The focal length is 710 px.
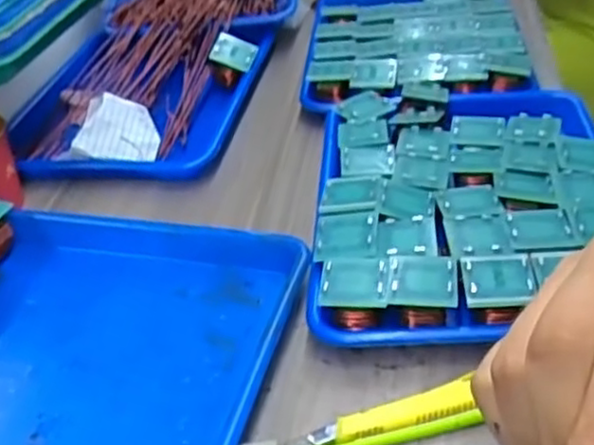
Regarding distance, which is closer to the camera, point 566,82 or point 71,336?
point 71,336

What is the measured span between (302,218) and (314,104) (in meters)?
0.126

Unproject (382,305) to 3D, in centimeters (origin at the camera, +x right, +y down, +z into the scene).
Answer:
(5.7, 5.6, 47.8)

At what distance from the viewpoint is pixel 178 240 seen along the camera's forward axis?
1.985 feet

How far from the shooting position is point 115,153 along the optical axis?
711mm

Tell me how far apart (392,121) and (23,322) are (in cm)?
36.7

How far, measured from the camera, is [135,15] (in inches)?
38.10

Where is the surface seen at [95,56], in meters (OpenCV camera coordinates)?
(-0.257, -0.212, 0.918)

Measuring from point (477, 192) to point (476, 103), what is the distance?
19.2cm

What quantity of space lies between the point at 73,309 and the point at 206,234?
122 millimetres

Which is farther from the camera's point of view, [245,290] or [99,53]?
[99,53]

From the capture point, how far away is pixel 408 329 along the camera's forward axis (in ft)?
1.557

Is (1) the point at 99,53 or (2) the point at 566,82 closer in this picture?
(1) the point at 99,53

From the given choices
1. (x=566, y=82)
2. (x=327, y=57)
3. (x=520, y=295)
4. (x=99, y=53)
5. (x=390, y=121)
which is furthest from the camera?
(x=566, y=82)

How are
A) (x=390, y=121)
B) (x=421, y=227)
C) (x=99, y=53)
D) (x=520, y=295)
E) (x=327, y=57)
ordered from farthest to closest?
1. (x=99, y=53)
2. (x=327, y=57)
3. (x=390, y=121)
4. (x=421, y=227)
5. (x=520, y=295)

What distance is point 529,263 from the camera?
0.484m

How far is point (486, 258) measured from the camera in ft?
1.618

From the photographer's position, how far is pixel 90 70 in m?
0.891

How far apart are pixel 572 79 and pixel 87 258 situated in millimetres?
858

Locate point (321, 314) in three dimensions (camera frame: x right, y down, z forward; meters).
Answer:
(0.017, 0.063, 0.487)

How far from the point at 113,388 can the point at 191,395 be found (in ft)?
0.207

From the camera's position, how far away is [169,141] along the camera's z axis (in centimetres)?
79.0

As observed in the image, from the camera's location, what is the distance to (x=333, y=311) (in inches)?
19.08
